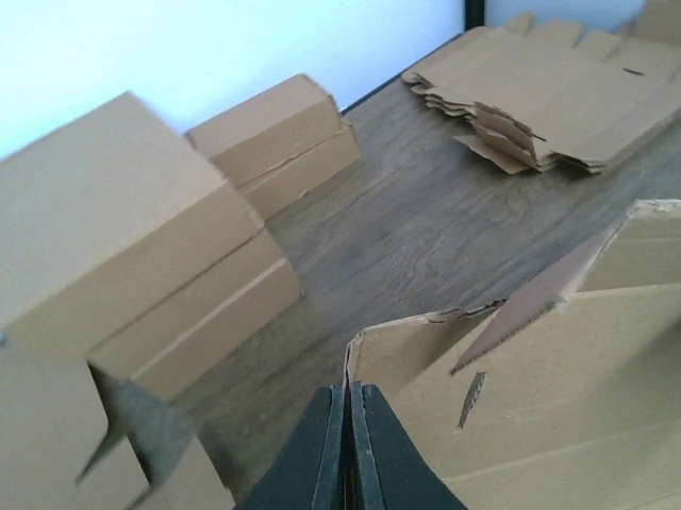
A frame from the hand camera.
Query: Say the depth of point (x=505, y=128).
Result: Looks like 45.5 centimeters.
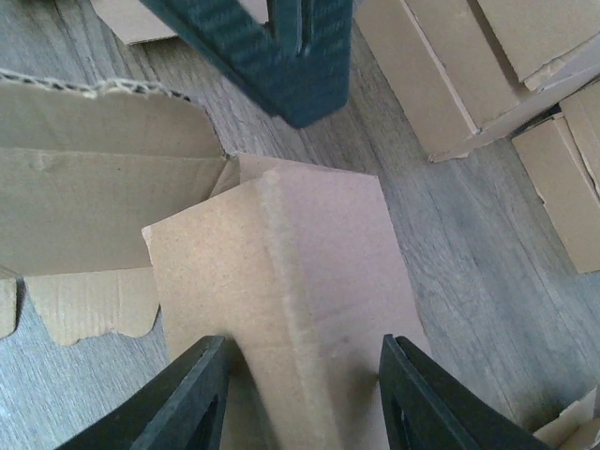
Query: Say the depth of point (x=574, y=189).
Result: Looks like 40.6 centimeters.
